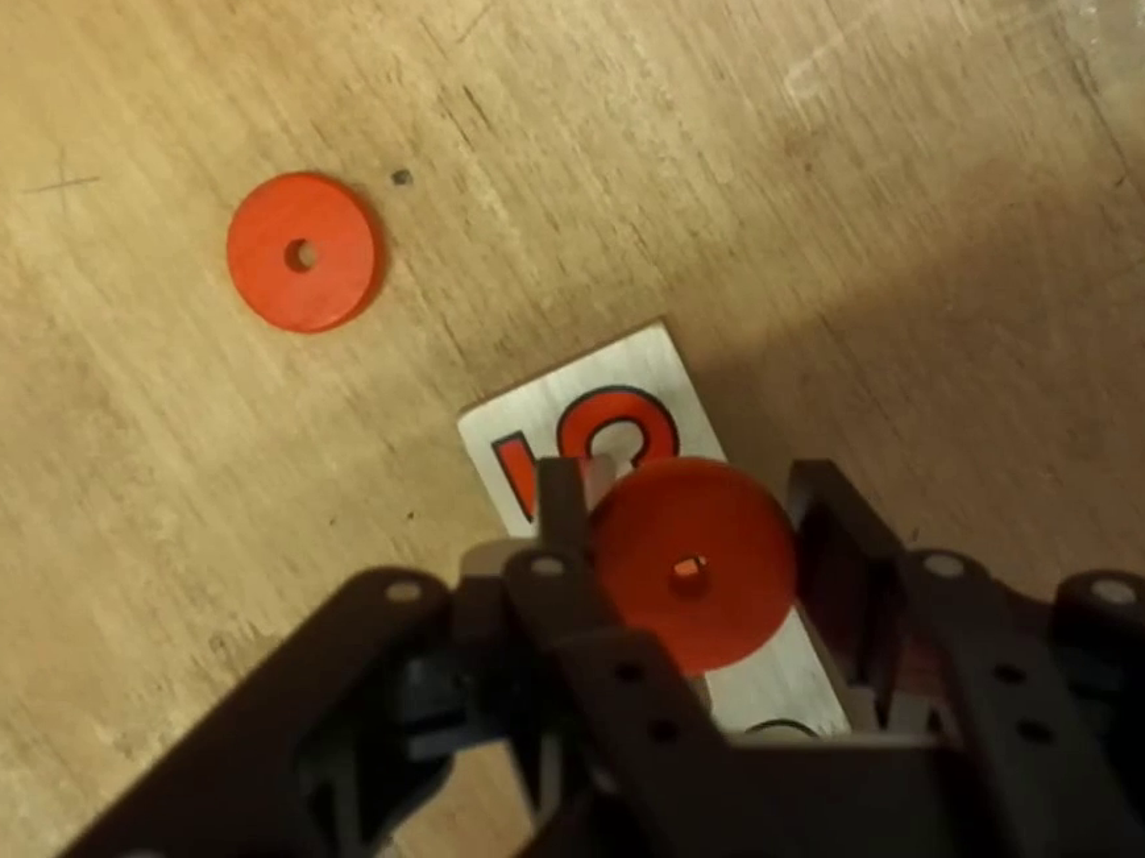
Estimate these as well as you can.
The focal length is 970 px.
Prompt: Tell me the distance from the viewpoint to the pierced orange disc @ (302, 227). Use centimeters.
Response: 22.3

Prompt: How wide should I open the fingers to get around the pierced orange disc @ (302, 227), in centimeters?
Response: 3.6

